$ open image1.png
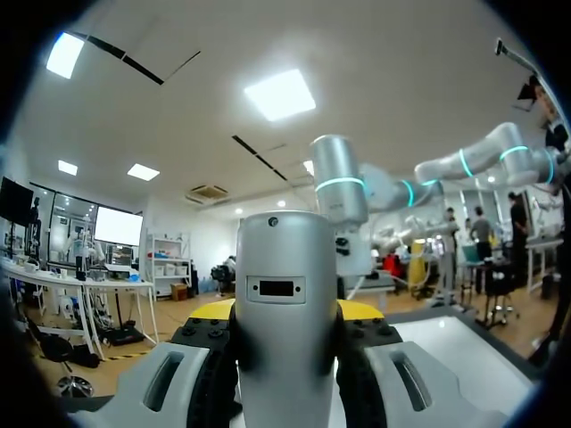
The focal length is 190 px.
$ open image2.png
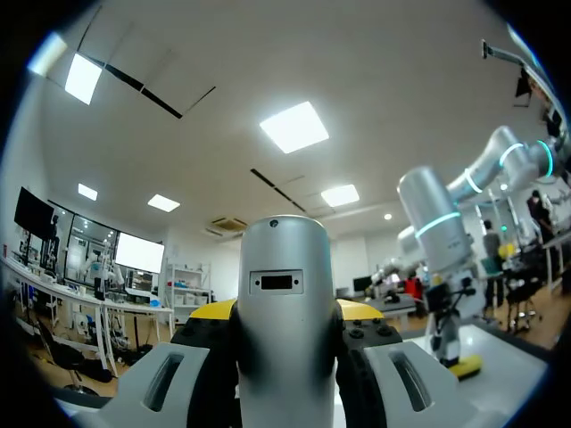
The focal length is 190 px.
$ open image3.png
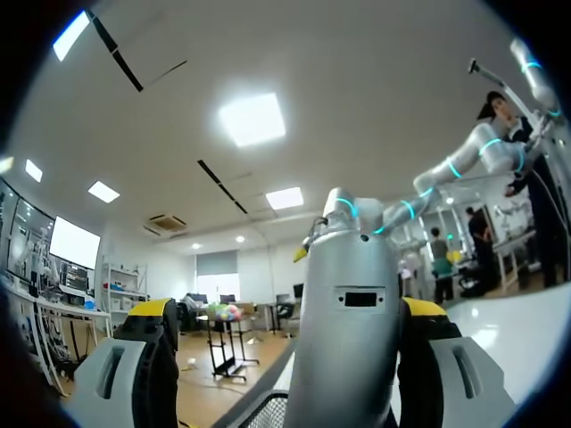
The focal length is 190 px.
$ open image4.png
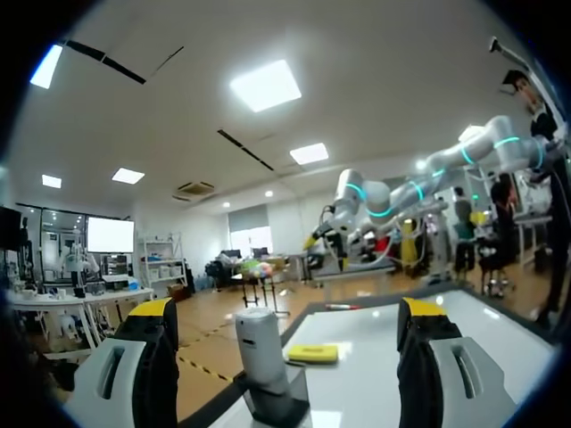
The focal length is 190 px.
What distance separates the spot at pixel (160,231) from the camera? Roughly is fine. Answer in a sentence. From the lens, the spot at pixel (160,231) is about 4.1 m away.
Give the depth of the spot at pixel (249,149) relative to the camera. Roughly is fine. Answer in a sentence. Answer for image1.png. Looking through the camera, the spot at pixel (249,149) is about 2.7 m away.
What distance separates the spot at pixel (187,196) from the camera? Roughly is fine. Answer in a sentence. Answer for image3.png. The camera is separated from the spot at pixel (187,196) by 2.9 m.
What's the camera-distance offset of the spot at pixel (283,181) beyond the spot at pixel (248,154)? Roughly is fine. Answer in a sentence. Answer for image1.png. The distance from the camera to the spot at pixel (283,181) exceeds that to the spot at pixel (248,154) by 1.1 m.
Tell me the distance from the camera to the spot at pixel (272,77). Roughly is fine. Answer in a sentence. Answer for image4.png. The scene depth at the spot at pixel (272,77) is 1.5 m.
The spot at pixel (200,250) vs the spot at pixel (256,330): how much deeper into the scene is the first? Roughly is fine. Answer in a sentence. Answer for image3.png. The spot at pixel (200,250) sits deeper in the scene than the spot at pixel (256,330), by 0.8 m.
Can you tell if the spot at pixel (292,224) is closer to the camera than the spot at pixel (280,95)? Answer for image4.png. No.
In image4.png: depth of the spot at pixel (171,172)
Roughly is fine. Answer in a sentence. Along the camera's viewing axis, the spot at pixel (171,172) is 2.9 m out.
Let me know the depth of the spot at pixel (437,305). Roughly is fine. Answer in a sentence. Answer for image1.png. The distance between the camera and the spot at pixel (437,305) comes out to 1.5 m.
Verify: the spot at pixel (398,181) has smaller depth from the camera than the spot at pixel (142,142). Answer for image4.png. No.
